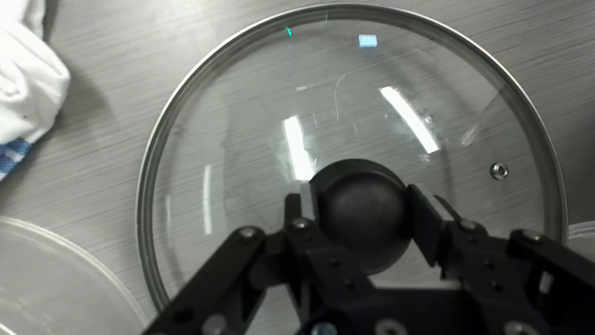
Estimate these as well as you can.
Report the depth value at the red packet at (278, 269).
I can't answer that: there isn't a red packet in the photo.
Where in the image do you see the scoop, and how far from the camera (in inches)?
I can't answer that: there isn't a scoop in the photo.
